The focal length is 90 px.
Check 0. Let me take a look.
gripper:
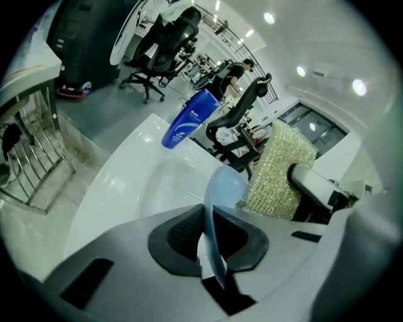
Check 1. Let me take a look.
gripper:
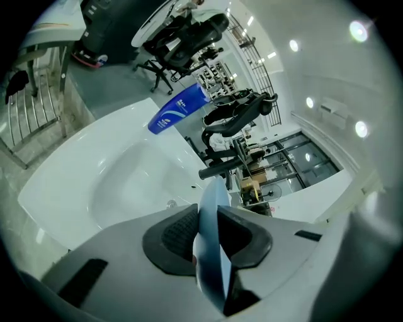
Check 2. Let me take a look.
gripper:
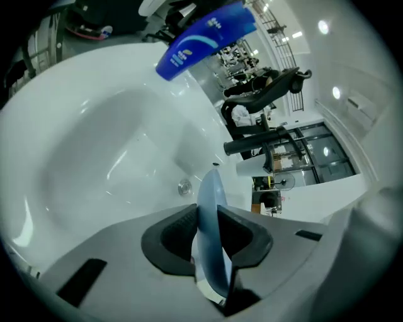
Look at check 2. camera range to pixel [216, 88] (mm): 1632
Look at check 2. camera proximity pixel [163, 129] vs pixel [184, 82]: pixel [163, 129]
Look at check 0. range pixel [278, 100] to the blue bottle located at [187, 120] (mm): 6703
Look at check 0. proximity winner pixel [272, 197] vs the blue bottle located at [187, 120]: pixel [272, 197]
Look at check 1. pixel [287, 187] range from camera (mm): 2999
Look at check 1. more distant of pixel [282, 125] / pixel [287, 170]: pixel [282, 125]
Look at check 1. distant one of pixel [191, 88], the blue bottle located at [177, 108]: blue bottle located at [177, 108]
